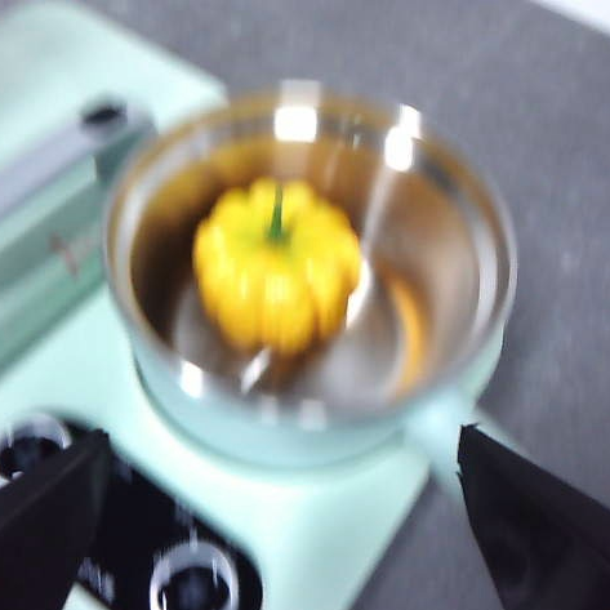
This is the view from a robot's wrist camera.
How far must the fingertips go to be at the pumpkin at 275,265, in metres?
around 0.139 m
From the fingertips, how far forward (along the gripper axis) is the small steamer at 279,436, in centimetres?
around 6.9 cm
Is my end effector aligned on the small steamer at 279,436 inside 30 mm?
no
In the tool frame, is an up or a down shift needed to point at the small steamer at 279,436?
down
